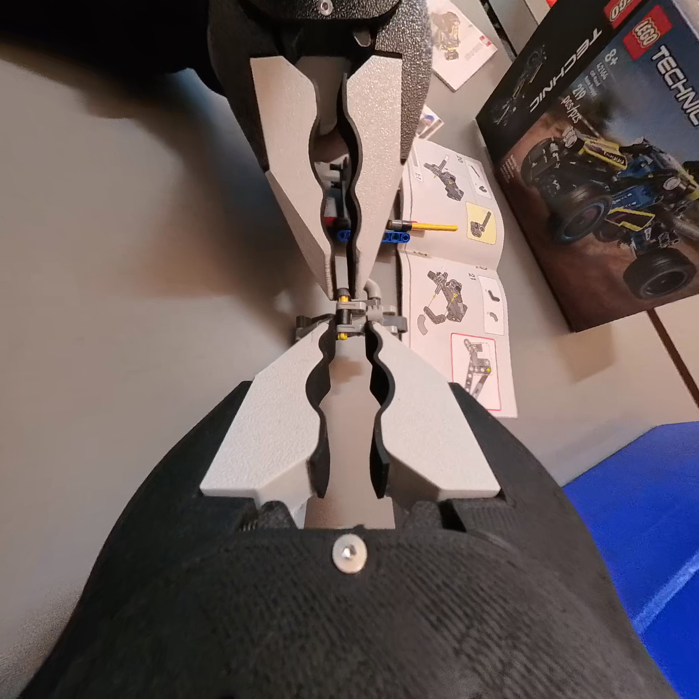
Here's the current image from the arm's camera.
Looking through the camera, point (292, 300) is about 202 mm away.
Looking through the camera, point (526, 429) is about 236 mm away.
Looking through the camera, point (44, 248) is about 163 mm away.
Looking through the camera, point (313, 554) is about 49 mm away.
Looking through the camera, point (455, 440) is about 74 mm away.
